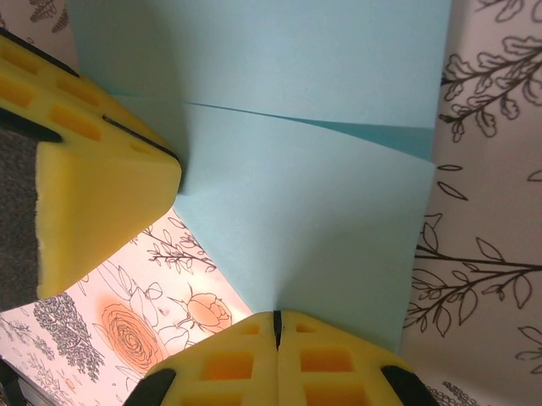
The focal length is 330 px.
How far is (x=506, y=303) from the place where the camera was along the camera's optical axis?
0.063 meters

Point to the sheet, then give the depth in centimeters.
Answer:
[322,211], 7.5 centimeters

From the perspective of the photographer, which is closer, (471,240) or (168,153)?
(471,240)

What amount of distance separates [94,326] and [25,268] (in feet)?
0.369

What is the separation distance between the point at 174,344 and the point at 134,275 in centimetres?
3.1

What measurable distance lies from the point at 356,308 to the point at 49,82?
87 millimetres

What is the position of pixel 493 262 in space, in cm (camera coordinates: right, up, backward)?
(4.2, -1.1, -6.2)

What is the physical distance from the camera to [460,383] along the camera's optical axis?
0.074 meters

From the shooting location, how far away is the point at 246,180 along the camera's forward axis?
3.24 inches

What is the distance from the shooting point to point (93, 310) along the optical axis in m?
0.151

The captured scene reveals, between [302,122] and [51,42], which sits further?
[51,42]

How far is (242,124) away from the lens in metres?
0.078

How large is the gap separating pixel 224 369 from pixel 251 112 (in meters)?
0.057

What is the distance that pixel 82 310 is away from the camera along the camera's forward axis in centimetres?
15.7

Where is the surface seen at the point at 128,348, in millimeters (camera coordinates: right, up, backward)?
(-65, -65, -148)

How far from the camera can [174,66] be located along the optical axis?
0.081 metres

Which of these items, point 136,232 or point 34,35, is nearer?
point 136,232

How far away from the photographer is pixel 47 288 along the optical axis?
2.62 inches
